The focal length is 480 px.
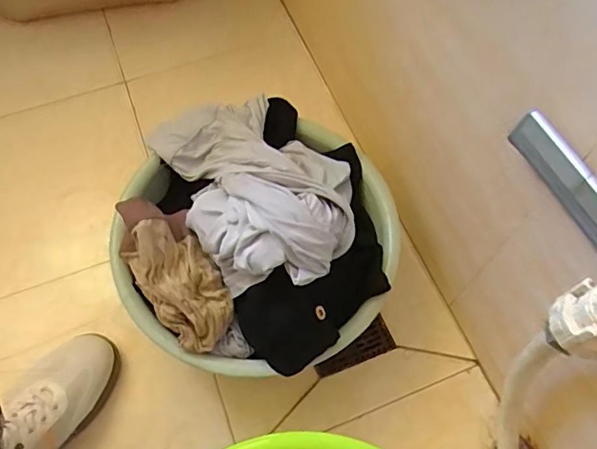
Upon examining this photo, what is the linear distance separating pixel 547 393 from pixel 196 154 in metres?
0.44

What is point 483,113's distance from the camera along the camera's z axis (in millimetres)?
415

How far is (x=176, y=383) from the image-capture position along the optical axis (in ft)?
1.86

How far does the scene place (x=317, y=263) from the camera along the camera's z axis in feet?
1.43

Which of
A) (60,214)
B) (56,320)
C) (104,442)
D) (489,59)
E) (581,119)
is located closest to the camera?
(581,119)

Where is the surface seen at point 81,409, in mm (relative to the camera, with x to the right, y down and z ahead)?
(-235, 201, 526)

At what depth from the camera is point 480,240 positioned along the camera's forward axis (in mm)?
481

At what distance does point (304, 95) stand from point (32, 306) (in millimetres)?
508

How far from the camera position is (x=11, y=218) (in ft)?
2.42

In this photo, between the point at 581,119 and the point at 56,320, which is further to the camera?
the point at 56,320

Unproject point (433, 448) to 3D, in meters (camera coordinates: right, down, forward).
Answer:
(0.152, 0.252, 0.546)

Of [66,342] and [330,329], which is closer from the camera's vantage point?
[330,329]

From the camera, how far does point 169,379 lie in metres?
0.57

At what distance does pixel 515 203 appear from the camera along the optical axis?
1.350ft

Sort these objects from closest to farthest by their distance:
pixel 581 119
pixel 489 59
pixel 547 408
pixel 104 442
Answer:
pixel 581 119 → pixel 489 59 → pixel 547 408 → pixel 104 442

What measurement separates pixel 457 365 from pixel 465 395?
0.04 metres

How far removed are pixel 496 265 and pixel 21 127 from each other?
0.72 metres

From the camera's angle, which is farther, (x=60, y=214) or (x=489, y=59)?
(x=60, y=214)

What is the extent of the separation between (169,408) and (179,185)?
258 mm

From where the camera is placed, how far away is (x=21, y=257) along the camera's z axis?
2.375 ft

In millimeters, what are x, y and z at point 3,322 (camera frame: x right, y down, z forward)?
(-371, 123, 610)

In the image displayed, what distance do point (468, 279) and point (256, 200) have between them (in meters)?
0.26

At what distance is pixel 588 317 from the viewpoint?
0.958ft
